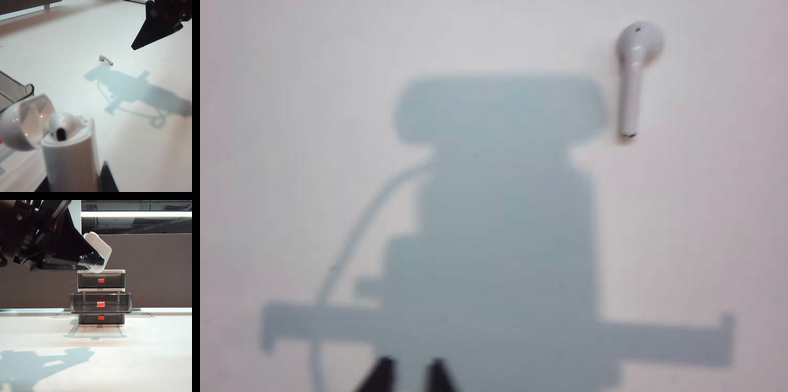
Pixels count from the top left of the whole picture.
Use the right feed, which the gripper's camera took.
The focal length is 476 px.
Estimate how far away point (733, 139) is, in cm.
18.7
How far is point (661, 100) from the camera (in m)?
0.191
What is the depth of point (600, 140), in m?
0.193
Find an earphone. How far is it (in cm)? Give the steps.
Pixel: (634, 72)
Edge pixels: (618, 115), (647, 21)
Apparent span = √((647 - 618)² + (115 - 21)²) = 98 px
Real span ≈ 3.8 cm
Distance = focal length · real span / apparent span = 476 · 3.8 / 98 = 18.5 cm
